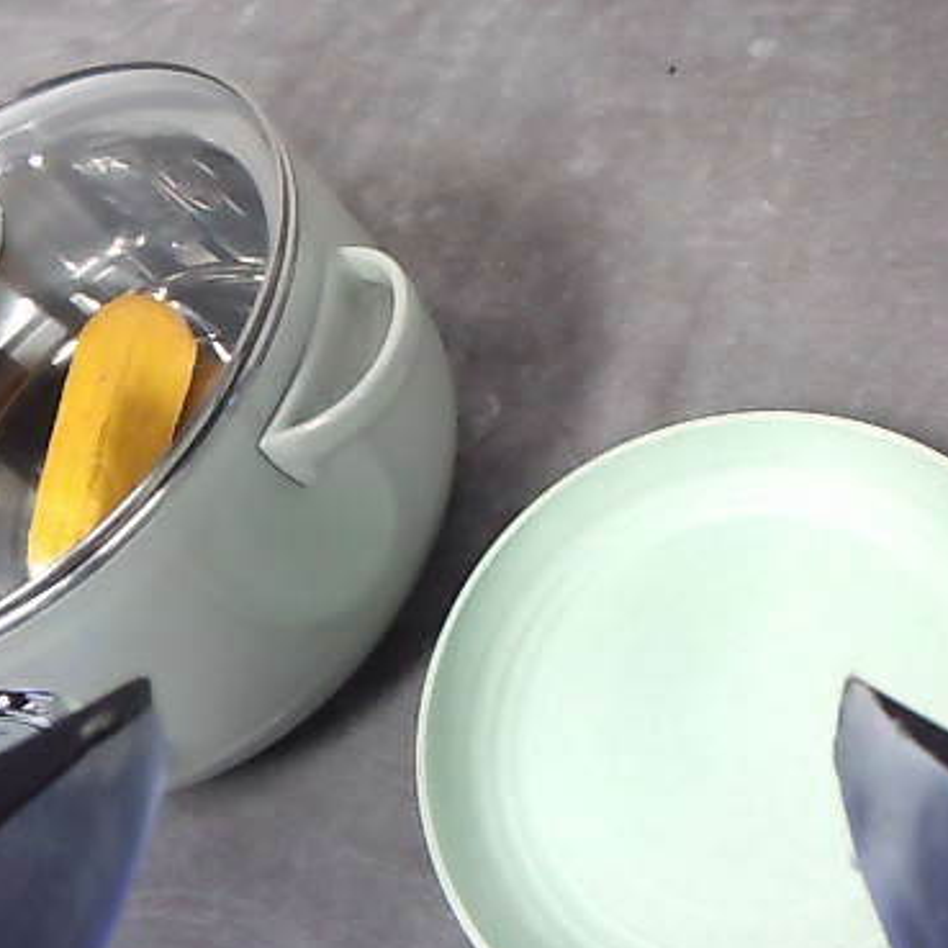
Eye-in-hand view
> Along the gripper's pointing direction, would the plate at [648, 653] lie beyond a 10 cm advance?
yep
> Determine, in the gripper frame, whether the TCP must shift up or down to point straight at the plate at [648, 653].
down
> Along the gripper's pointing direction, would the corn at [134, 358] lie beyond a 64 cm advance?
nope
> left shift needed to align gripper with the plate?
nope
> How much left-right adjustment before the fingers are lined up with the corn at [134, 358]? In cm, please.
left: 13.8
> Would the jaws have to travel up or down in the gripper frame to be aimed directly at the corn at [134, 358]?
down
